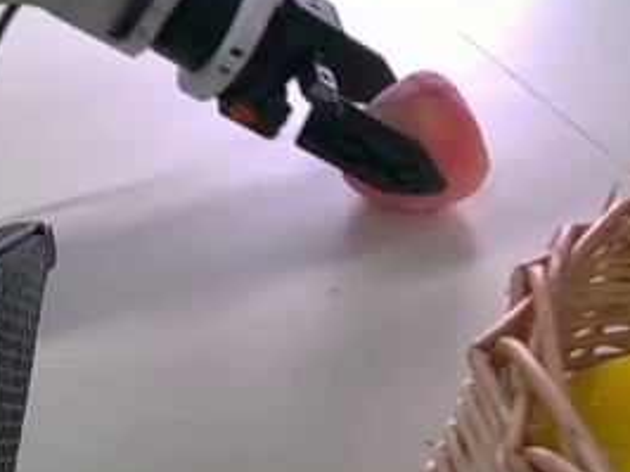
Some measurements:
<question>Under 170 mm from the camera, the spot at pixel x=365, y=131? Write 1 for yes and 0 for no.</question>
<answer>0</answer>
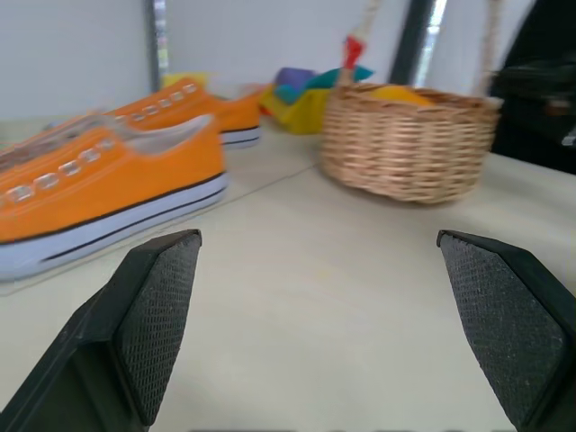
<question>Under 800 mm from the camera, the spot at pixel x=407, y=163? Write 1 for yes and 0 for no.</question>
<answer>1</answer>
